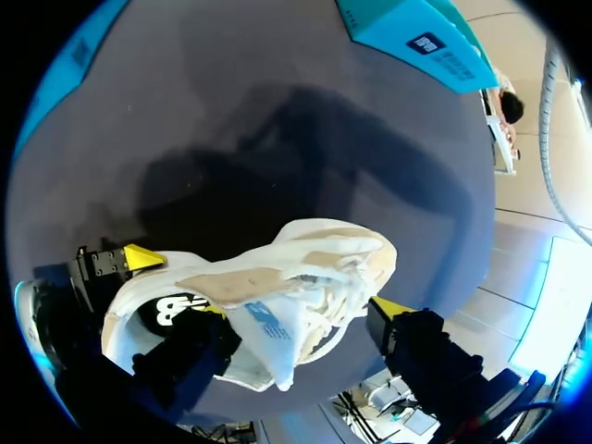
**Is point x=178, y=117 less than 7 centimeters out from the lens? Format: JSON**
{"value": false}

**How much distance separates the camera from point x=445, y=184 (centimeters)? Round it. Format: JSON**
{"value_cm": 30}

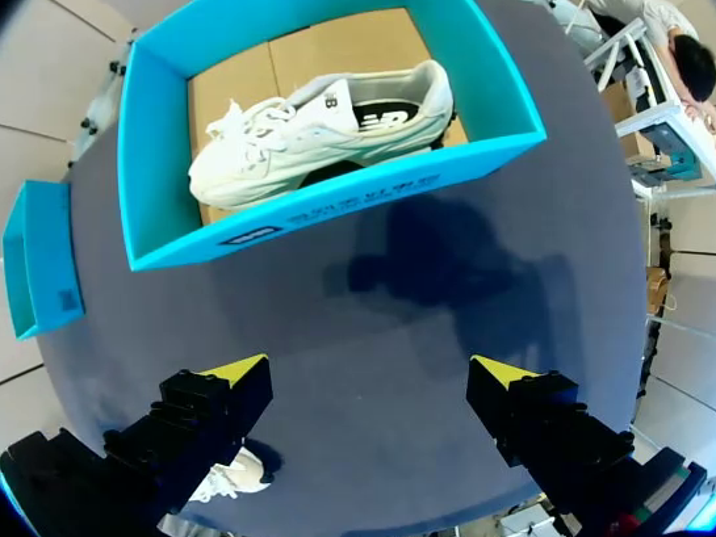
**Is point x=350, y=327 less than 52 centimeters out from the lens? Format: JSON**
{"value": true}

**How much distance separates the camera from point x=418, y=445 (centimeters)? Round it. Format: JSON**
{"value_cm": 34}

